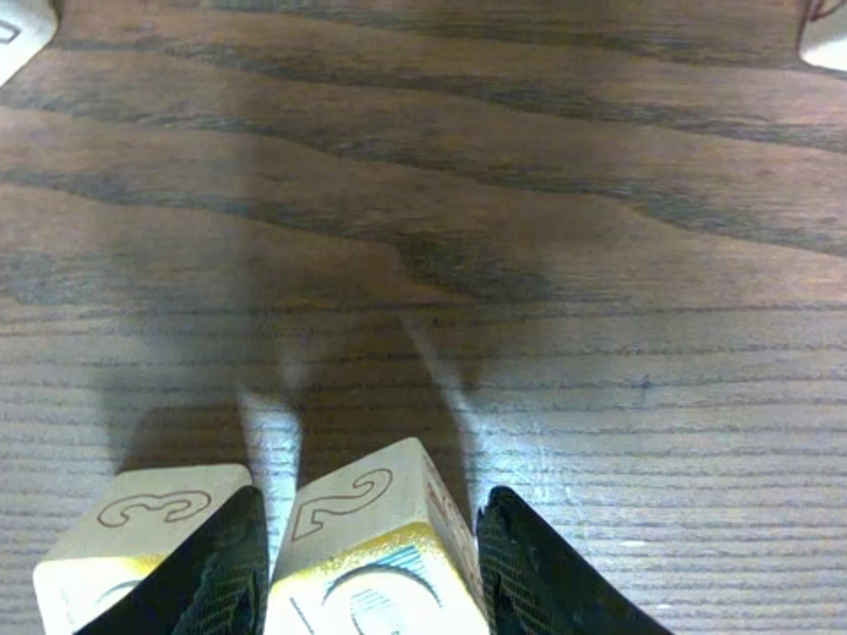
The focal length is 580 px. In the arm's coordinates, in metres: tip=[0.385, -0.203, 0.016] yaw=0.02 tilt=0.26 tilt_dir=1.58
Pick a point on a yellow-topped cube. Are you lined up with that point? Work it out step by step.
Yellow-topped cube: at (364, 508)
Going straight down, the gripper lands at: (363, 521)
Error right in the picture ~ 0.000 m
Error up in the picture ~ 0.001 m
Picture right, in the arm's axes = (cos(yaw), sin(yaw)) = (cos(0.02), sin(0.02)) = (1.000, 0.020)
Picture up, in the arm's axes = (-sin(yaw), cos(yaw)) = (-0.020, 1.000)
Move = error right * picture right + error up * picture up = 0.000 * (1.000, 0.020) + 0.001 * (-0.020, 1.000) = (0.000, 0.001) m
Goal = tip + move = (0.385, -0.203) + (0.000, 0.001) = (0.385, -0.202) m
Length of the move = sqrt(0.000**2 + 0.001**2) = 0.001 m
Lined up (within 0.02 m)? 0.001 < 0.02, so yes
